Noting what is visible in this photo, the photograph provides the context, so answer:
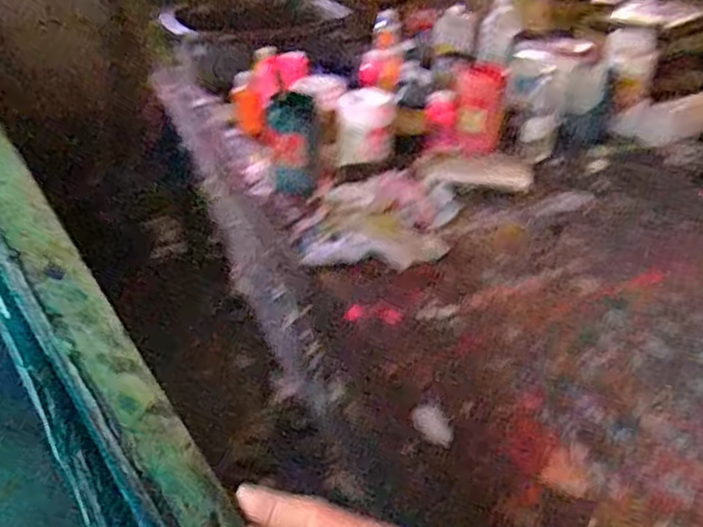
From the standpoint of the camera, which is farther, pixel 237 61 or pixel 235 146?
pixel 237 61

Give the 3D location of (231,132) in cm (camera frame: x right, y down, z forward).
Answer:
(-27.3, -29.9, 146.5)

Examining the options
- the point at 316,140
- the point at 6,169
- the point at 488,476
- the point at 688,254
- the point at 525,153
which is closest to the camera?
the point at 6,169

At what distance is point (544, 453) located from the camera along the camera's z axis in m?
0.691

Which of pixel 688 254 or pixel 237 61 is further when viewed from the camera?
pixel 237 61

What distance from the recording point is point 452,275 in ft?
3.225

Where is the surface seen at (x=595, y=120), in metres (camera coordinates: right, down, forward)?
(0.547, -0.321, 1.442)

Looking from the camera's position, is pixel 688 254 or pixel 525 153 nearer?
pixel 688 254

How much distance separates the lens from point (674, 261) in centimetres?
102.2

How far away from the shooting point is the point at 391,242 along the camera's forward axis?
1.043m

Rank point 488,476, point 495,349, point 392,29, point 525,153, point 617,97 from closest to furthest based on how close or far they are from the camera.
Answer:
1. point 488,476
2. point 495,349
3. point 525,153
4. point 617,97
5. point 392,29

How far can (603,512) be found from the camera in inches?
24.99

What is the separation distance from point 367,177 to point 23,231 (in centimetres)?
80.9

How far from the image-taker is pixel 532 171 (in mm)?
1262

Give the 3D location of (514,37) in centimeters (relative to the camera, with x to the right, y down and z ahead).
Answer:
(36.9, -51.3, 145.9)

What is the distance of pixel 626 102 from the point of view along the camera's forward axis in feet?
4.776

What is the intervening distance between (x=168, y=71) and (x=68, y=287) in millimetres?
1477

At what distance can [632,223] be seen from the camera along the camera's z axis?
44.38 inches

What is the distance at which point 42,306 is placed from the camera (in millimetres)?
411

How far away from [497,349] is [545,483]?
211mm

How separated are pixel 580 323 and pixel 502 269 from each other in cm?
15.7

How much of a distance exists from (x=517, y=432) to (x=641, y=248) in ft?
1.632

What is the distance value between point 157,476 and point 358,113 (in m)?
0.878
